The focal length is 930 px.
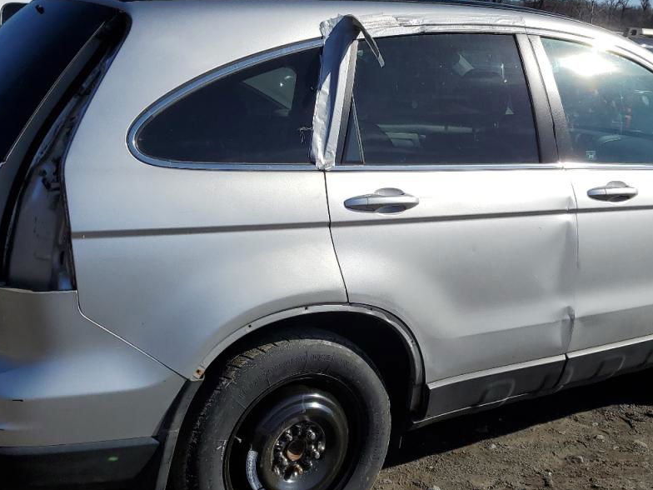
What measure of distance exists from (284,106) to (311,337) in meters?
0.75

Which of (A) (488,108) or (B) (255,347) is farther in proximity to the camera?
(A) (488,108)

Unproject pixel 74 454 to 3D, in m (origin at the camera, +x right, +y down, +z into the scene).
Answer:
(-0.71, 0.59, 2.63)

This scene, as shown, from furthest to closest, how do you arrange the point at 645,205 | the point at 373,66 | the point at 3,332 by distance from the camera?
the point at 645,205 → the point at 373,66 → the point at 3,332

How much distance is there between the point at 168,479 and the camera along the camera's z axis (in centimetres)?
288

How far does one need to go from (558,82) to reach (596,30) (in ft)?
1.33

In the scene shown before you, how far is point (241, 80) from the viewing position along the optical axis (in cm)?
294

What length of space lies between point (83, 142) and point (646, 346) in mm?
2590

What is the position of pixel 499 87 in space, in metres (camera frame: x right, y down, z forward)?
(0.66, -0.60, 3.56)

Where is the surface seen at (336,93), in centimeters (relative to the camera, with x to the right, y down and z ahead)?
(3, -50, 311)

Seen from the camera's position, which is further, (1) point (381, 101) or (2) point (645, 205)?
(2) point (645, 205)

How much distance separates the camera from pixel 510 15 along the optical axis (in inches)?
145

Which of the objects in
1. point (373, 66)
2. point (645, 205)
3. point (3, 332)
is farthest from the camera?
point (645, 205)

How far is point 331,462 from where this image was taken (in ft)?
10.4

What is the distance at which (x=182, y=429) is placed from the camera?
9.25 feet

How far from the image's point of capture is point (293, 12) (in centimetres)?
310

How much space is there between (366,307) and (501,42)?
4.13ft

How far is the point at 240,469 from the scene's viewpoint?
2979mm

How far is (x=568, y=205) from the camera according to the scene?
3.56 metres

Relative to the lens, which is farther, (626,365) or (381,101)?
(626,365)

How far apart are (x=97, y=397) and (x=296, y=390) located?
69 centimetres

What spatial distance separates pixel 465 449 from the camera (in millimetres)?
4043

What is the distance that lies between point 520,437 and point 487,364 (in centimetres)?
89
